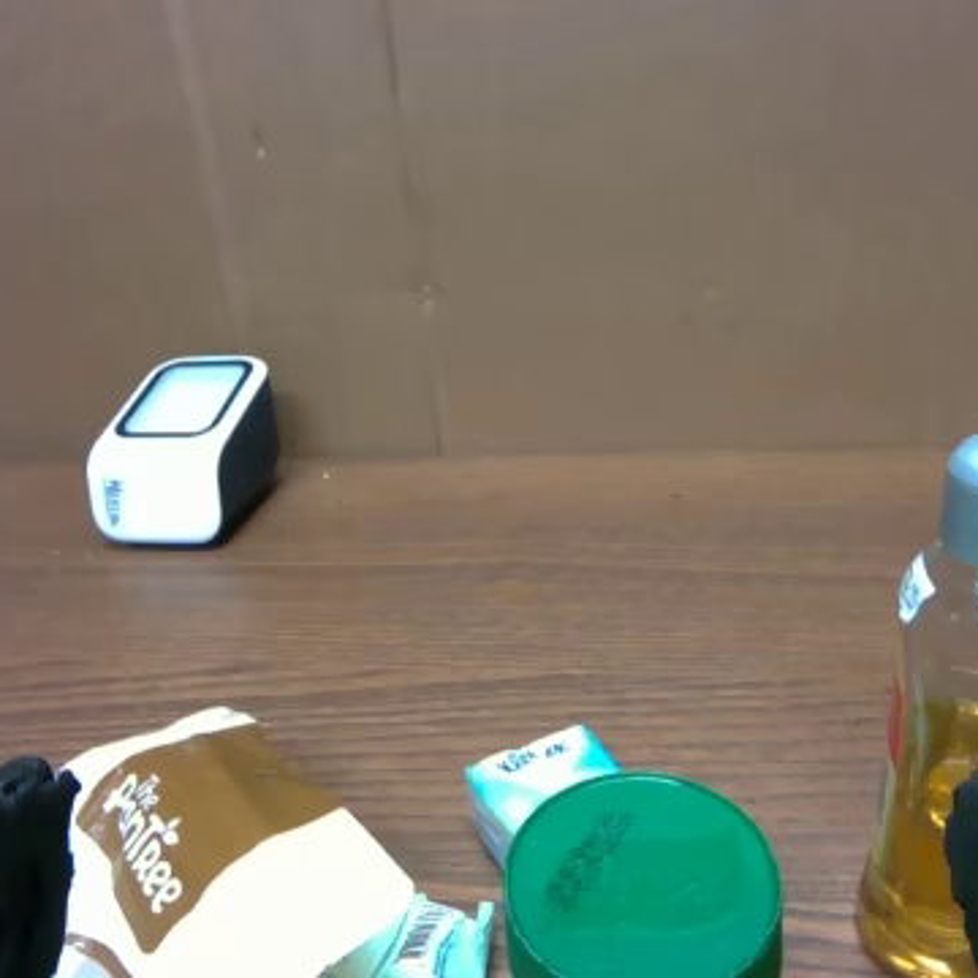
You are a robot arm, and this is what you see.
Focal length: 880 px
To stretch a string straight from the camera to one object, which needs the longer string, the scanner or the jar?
The scanner.
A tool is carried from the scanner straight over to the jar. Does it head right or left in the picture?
Right.
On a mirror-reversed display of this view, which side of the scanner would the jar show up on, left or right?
Left.
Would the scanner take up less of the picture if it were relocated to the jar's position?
No.
